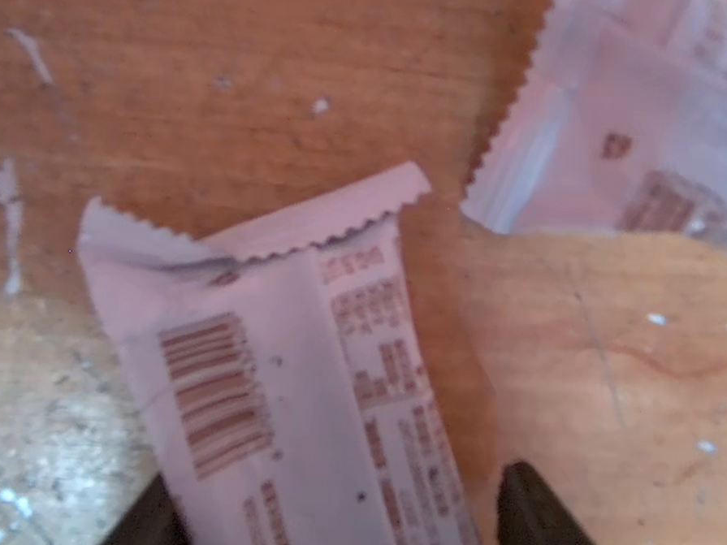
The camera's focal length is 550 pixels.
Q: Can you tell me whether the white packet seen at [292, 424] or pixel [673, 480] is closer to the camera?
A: The white packet seen at [292, 424]
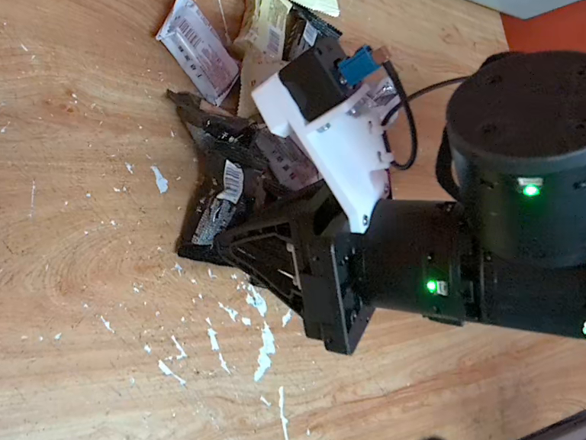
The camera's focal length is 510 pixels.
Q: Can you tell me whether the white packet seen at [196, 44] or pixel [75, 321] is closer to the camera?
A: Pixel [75, 321]
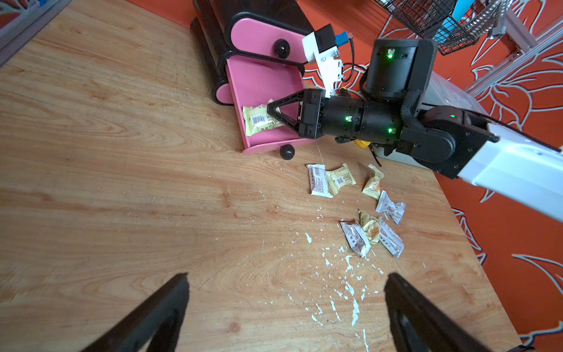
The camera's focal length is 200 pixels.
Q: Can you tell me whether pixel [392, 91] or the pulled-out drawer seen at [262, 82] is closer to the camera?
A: Pixel [392, 91]
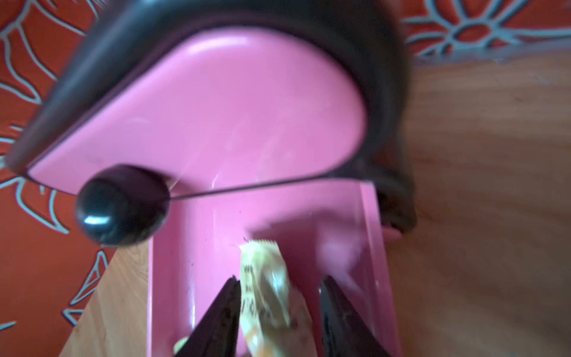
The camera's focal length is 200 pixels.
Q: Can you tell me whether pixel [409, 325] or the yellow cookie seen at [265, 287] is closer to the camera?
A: The yellow cookie seen at [265, 287]
